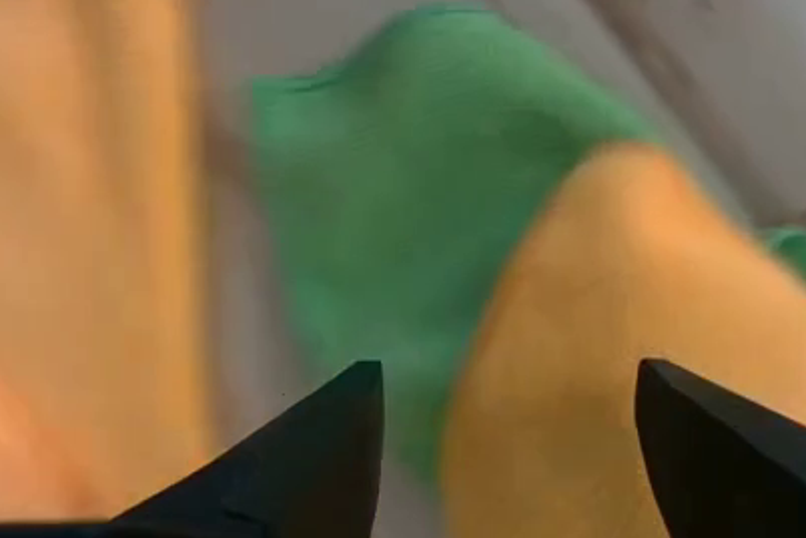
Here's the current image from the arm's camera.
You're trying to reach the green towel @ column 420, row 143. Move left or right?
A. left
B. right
A.
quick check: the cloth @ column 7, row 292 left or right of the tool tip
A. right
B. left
B.
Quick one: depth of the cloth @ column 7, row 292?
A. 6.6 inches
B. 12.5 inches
A.
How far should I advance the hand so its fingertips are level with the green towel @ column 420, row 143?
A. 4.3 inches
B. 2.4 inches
B.
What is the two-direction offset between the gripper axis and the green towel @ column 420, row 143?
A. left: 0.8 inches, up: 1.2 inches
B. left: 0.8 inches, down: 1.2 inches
A.
